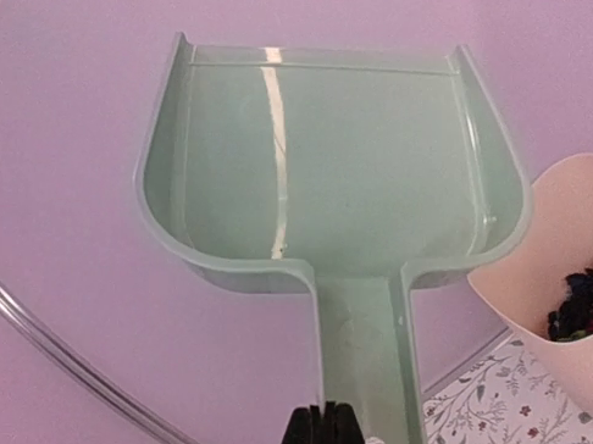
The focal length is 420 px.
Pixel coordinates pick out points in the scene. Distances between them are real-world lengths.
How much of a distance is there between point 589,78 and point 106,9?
70.3 cm

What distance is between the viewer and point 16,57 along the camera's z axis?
48.0 centimetres

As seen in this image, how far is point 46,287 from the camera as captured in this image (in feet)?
2.000

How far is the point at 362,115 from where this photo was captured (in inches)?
6.61

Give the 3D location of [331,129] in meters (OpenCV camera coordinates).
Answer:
(0.014, -0.037, 0.166)

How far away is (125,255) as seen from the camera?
0.588 m

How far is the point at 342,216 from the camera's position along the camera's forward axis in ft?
0.501

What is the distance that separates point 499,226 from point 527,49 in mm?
494

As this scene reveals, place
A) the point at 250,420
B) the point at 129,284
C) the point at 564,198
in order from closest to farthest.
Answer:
the point at 564,198, the point at 129,284, the point at 250,420

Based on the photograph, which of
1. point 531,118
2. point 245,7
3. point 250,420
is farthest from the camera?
point 250,420

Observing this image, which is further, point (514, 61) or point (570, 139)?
point (570, 139)

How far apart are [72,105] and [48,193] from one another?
0.140 metres

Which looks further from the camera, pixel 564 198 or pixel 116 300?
pixel 116 300

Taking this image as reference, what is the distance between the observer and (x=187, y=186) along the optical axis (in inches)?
6.23

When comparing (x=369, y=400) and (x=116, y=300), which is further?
(x=116, y=300)

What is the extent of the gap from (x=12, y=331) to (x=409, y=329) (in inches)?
29.30

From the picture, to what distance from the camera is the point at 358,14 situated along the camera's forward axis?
0.478 m

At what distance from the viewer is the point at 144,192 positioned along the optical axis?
0.128 meters

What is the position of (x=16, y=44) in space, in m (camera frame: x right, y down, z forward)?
(-0.410, -0.252, 0.473)

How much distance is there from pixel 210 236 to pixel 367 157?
0.068 m

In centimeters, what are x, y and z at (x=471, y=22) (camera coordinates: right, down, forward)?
(23.2, -26.7, 47.8)

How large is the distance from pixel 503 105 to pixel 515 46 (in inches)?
3.42

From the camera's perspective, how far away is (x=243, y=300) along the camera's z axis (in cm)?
61.3
